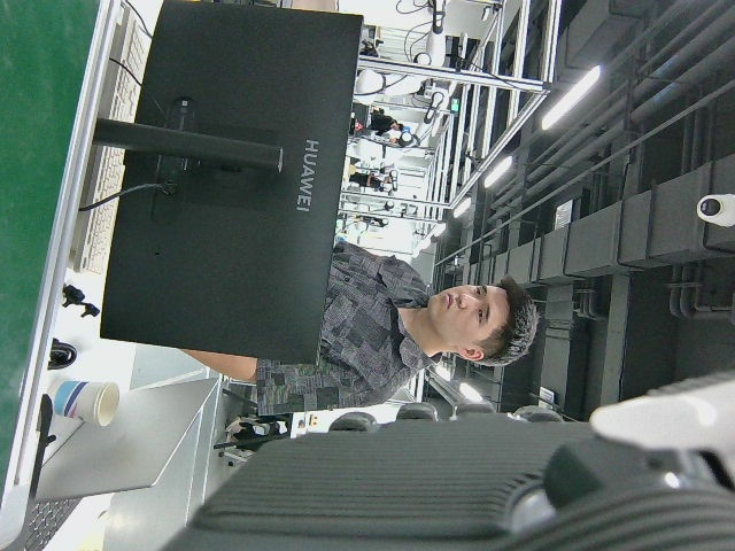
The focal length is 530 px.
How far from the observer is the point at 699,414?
0.284 ft

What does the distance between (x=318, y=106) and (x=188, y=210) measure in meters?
0.250

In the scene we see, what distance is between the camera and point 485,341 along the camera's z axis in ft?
3.636

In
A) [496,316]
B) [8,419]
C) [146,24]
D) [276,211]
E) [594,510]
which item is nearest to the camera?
[594,510]

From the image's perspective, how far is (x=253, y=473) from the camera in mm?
102

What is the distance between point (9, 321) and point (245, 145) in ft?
1.557

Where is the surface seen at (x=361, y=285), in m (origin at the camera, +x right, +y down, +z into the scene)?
(-0.017, 0.013, 1.179)

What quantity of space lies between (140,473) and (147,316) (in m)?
0.243

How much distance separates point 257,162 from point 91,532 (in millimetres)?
786

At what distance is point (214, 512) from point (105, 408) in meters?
0.920

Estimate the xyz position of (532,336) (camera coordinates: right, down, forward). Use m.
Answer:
(0.340, 0.120, 1.109)

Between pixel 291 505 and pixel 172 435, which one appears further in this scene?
pixel 172 435

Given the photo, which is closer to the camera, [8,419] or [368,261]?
[8,419]

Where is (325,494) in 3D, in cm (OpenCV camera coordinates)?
(-0.8, 3.8, 9.5)

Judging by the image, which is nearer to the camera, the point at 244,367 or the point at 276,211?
the point at 276,211

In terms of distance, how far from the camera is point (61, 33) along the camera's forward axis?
1.033ft

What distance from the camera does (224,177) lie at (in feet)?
2.614

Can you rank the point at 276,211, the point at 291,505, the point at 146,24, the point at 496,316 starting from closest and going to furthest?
1. the point at 291,505
2. the point at 276,211
3. the point at 146,24
4. the point at 496,316

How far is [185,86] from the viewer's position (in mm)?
812

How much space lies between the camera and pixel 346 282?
117.1cm

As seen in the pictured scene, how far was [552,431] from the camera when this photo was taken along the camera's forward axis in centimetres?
12.0

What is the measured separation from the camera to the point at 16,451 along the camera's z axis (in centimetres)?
38.6

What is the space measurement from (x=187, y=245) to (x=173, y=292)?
0.073 metres
